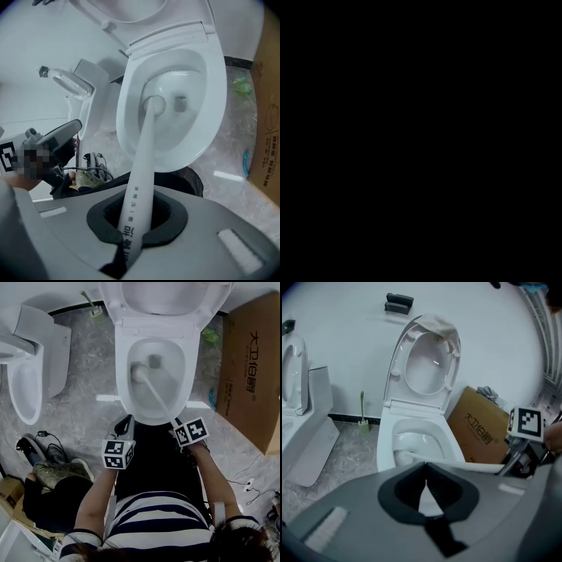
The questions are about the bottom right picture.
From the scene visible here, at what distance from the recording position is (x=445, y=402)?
1.677 ft

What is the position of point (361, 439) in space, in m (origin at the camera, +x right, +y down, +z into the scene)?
(-0.577, 0.165, 0.682)

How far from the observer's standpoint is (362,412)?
2.214 feet

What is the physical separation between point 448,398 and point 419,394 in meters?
0.189

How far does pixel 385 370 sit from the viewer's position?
1.824ft

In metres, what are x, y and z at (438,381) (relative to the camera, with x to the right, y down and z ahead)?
(0.095, -0.243, 0.455)

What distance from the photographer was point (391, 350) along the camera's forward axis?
1.538 feet

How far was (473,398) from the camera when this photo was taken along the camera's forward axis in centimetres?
67.5

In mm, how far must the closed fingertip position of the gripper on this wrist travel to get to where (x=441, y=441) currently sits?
351

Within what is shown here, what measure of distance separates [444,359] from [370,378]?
57.7cm

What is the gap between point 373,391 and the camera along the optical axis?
63.6 cm

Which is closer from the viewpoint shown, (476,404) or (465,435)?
(476,404)

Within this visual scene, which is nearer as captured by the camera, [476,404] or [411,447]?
[411,447]

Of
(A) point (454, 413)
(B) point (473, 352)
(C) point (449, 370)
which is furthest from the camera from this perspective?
(A) point (454, 413)

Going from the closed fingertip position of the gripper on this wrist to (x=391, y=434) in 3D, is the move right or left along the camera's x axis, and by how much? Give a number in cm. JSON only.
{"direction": "left", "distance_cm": 13.1}

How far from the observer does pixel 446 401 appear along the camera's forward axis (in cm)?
50.9

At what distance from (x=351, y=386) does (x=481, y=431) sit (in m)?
1.163

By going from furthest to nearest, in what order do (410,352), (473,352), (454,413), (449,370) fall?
(454,413) → (473,352) → (449,370) → (410,352)

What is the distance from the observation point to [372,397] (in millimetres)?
668

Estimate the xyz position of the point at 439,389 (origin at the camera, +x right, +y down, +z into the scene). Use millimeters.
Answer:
(99, -180, 438)

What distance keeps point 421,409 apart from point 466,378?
2.010 ft

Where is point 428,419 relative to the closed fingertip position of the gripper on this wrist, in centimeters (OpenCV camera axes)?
(2.6, -6.7, 36.3)

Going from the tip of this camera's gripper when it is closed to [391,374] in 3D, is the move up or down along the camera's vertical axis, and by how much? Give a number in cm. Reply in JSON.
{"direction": "up", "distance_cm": 28.0}

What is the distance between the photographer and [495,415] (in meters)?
0.479

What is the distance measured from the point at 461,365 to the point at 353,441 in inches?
47.59

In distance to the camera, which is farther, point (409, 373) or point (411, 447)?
point (411, 447)

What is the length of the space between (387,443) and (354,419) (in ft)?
2.572
